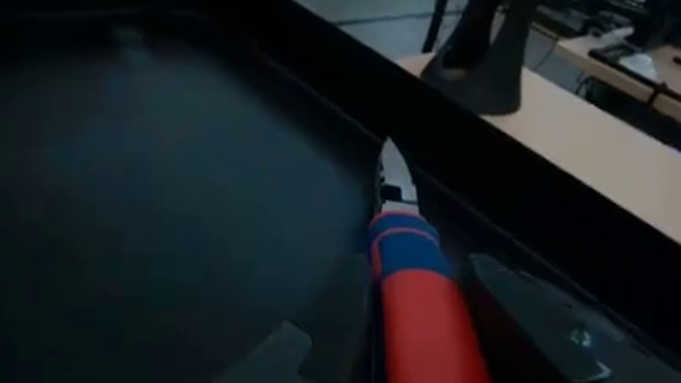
The remaining forward travel before the fingers are even with the black tray at <81, 213> is 7.1 cm.
The side of the gripper that the black tray at <81, 213> is on is the left.
